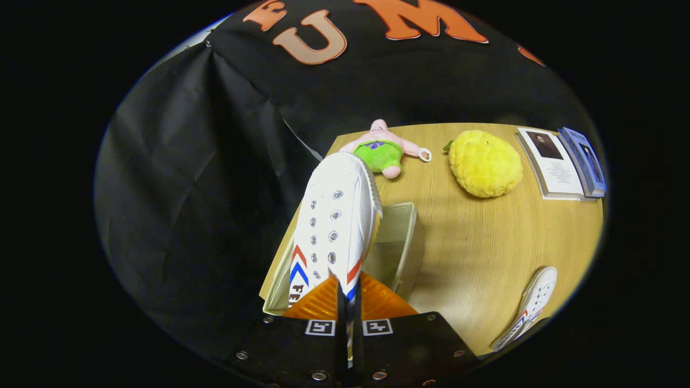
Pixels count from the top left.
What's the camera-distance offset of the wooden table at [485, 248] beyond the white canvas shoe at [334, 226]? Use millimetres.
About 132 mm
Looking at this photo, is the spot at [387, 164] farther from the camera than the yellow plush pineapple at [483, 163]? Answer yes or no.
Yes
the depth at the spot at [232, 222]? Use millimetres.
About 760 mm
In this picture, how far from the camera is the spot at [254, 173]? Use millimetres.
About 858 mm
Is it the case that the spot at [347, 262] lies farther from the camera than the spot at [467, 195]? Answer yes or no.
No
